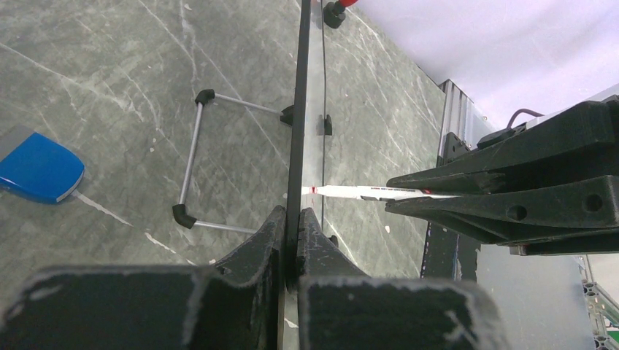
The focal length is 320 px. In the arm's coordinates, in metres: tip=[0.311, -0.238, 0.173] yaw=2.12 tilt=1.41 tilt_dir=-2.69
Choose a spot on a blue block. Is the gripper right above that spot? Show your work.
Blue block: at (41, 169)
Spot straight below the gripper: (200, 273)
Error right in the picture ~ -0.130 m
Error up in the picture ~ 0.055 m
Picture right, in the arm's axes = (cos(yaw), sin(yaw)) = (cos(2.12), sin(2.12)) = (-0.522, 0.853)
Picture up, in the arm's axes = (-sin(yaw), cos(yaw)) = (-0.853, -0.522)
Move = error right * picture right + error up * picture up = -0.130 * (-0.522, 0.853) + 0.055 * (-0.853, -0.522) = (0.021, -0.140) m
Goal = tip + move = (0.311, -0.238) + (0.021, -0.140) = (0.332, -0.378) m
Distance to move = sqrt(0.021**2 + (-0.140)**2) = 0.142 m
Lined up (within 0.02 m)? 0.142 >= 0.02, so no
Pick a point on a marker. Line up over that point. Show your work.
Marker: at (355, 192)
Spot straight below the gripper: (200, 273)
Error right in the picture ~ 0.062 m
Error up in the picture ~ 0.038 m
Picture right, in the arm's axes = (cos(yaw), sin(yaw)) = (cos(2.12), sin(2.12)) = (-0.522, 0.853)
Picture up, in the arm's axes = (-sin(yaw), cos(yaw)) = (-0.853, -0.522)
Move = error right * picture right + error up * picture up = 0.062 * (-0.522, 0.853) + 0.038 * (-0.853, -0.522) = (-0.065, 0.033) m
Goal = tip + move = (0.311, -0.238) + (-0.065, 0.033) = (0.246, -0.205) m
Distance to move = sqrt((-0.065)**2 + 0.033**2) = 0.073 m
Already lined up (within 0.02 m)? 0.073 >= 0.02, so no
